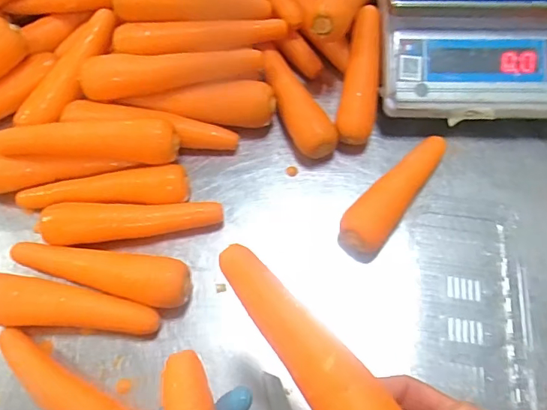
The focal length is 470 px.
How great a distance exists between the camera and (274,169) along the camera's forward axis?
0.54m

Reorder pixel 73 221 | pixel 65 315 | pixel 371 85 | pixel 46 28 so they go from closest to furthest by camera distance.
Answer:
pixel 65 315 < pixel 73 221 < pixel 371 85 < pixel 46 28

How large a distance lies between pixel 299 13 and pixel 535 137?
1.051ft

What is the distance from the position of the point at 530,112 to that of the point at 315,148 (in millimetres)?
245

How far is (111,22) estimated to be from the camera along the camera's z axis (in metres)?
0.56

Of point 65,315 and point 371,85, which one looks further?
point 371,85

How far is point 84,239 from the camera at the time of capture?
48.6 cm

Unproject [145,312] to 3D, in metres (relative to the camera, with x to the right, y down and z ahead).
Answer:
(-0.123, 0.103, 0.448)

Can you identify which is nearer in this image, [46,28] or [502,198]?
[502,198]

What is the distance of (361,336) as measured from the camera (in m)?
0.46

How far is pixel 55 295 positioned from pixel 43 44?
33.0cm

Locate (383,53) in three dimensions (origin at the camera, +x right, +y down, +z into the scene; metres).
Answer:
(0.127, -0.175, 0.539)

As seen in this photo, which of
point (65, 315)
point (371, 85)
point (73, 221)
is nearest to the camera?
point (65, 315)

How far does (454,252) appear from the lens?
1.618 ft

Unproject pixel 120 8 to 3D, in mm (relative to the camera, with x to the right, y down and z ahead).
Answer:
(-177, -227, 537)

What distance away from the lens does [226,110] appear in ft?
1.79

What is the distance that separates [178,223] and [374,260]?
8.31 inches

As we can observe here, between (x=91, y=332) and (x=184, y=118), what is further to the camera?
(x=184, y=118)

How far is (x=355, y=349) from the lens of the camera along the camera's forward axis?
451 millimetres

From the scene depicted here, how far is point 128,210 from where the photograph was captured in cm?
49.0

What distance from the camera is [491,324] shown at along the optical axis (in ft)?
1.51

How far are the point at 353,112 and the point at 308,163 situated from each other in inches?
3.01

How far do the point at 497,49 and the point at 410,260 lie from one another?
0.26 meters
